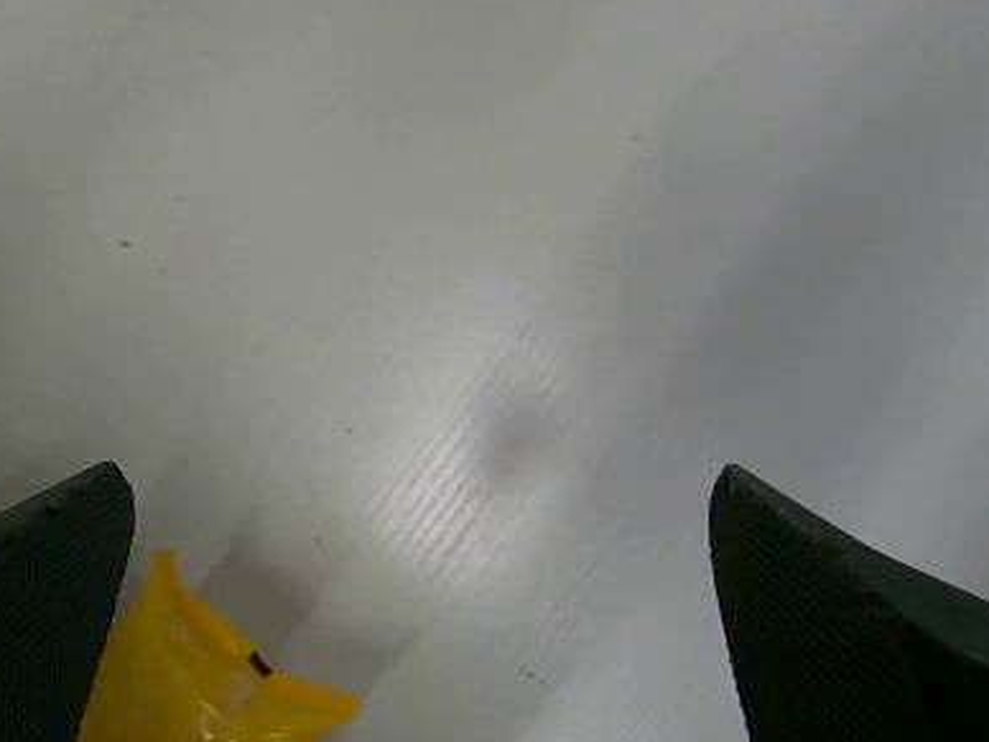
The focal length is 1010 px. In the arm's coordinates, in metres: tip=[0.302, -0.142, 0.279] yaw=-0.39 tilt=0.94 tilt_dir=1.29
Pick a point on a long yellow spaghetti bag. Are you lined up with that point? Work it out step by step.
Long yellow spaghetti bag: at (194, 733)
Where the gripper would land if lowered straight down: (535, 441)
Offset right in the picture ≈ -0.107 m
Offset up in the picture ≈ -0.097 m
Picture right, in the arm's axes = (cos(yaw), sin(yaw)) = (cos(-0.39), sin(-0.39)) = (0.925, -0.380)
Picture up, in the arm's axes = (-sin(yaw), cos(yaw)) = (0.380, 0.925)
Move = offset right × picture right + offset up × picture up = -0.107 × (0.925, -0.380) + (-0.097) × (0.380, 0.925) = (-0.136, -0.049) m
Goal = tip + move = (0.302, -0.142) + (-0.136, -0.049) = (0.166, -0.191) m
Distance to move = √((-0.136)² + (-0.049)²) = 0.145 m
Lined up (within 0.02 m)? 0.145 ≥ 0.02, so no
